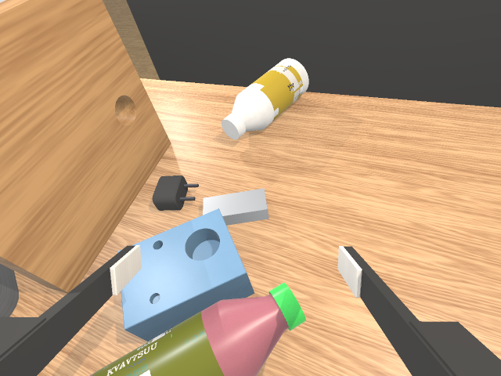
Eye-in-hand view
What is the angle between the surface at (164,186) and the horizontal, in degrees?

0

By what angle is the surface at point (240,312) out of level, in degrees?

28

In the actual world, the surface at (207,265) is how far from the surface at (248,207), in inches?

3.2

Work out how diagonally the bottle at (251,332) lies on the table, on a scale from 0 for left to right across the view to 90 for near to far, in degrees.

27

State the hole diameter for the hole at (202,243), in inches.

1.2

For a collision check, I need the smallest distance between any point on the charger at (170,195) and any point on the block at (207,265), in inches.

2.0

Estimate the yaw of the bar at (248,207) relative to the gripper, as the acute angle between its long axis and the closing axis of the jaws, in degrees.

6

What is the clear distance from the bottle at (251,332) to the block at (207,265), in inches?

0.2

